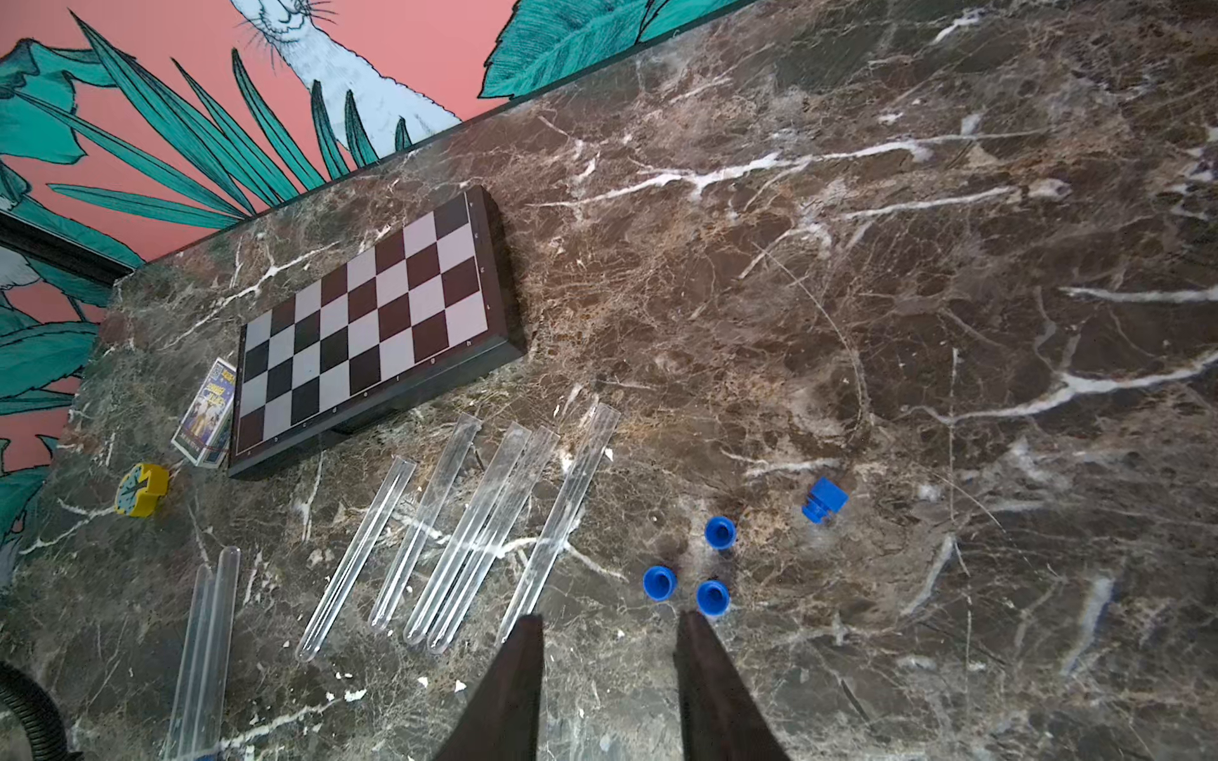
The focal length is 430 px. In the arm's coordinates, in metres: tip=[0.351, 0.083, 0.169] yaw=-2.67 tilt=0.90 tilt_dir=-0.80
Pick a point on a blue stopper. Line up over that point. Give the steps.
Blue stopper: pixel (712, 593)
Going straight down, the gripper lands at: (706, 600)
Error right in the image ≈ 0.005 m
Error up in the image ≈ 0.003 m
Image right, in the arm's axes = (cos(yaw), sin(yaw)) = (cos(-2.67), sin(-2.67)) = (-0.891, -0.454)
Image up, in the arm's axes = (-sin(yaw), cos(yaw)) = (0.454, -0.891)
Move = error right * image right + error up * image up = 0.005 * (-0.891, -0.454) + 0.003 * (0.454, -0.891) = (-0.003, -0.005) m
Goal = tip + move = (0.351, 0.083) + (-0.003, -0.005) = (0.348, 0.078) m
Distance to move = sqrt((-0.003)^2 + (-0.005)^2) = 0.006 m
Lined up before moving (within 0.02 m)? 0.006 < 0.02, so yes
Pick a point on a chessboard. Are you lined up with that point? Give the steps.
Chessboard: pixel (403, 326)
Going straight down, the gripper lands at: (706, 600)
Error right in the image ≈ -0.214 m
Error up in the image ≈ 0.177 m
Image right, in the arm's axes = (cos(yaw), sin(yaw)) = (cos(-2.67), sin(-2.67)) = (-0.891, -0.454)
Image up, in the arm's axes = (-sin(yaw), cos(yaw)) = (0.454, -0.891)
Move = error right * image right + error up * image up = -0.214 * (-0.891, -0.454) + 0.177 * (0.454, -0.891) = (0.271, -0.061) m
Goal = tip + move = (0.351, 0.083) + (0.271, -0.061) = (0.622, 0.022) m
Distance to move = sqrt(0.271^2 + (-0.061)^2) = 0.278 m
Lined up (within 0.02 m)? 0.278 >= 0.02, so no
